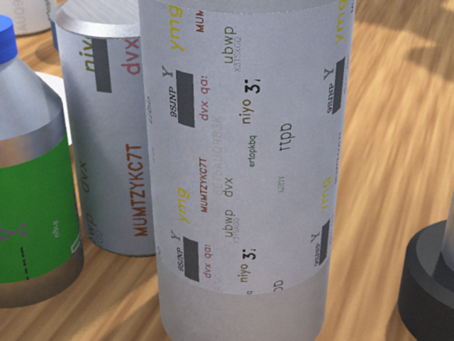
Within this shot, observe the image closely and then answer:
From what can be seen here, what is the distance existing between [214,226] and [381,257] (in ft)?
0.429

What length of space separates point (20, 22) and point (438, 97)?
374 mm

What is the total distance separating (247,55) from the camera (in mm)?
207

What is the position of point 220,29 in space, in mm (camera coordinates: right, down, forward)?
(-2, -43, 204)

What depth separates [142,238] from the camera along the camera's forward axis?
32.9cm

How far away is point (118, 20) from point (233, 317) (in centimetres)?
13.1

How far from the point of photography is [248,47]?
20.6 centimetres

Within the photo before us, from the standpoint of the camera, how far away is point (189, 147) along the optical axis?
230 mm

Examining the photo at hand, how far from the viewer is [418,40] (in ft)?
2.015

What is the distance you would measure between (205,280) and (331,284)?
0.089 metres

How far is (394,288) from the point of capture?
0.320m

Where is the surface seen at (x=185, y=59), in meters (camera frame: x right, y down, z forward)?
(-0.013, -0.036, 0.214)

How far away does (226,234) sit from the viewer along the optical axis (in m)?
0.243

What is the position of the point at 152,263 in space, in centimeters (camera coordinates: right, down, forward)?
(-3.7, 4.7, 33.6)

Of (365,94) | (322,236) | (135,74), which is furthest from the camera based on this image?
(365,94)

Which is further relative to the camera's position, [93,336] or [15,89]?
[93,336]

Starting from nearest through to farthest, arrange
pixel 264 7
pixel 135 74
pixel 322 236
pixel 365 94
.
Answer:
pixel 264 7 < pixel 322 236 < pixel 135 74 < pixel 365 94

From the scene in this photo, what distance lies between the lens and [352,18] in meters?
0.226

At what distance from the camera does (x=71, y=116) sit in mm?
312

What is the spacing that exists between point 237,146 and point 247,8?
4.7cm

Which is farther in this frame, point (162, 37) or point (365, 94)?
point (365, 94)

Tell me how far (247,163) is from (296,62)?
1.50 inches

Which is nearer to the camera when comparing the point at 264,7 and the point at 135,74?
the point at 264,7
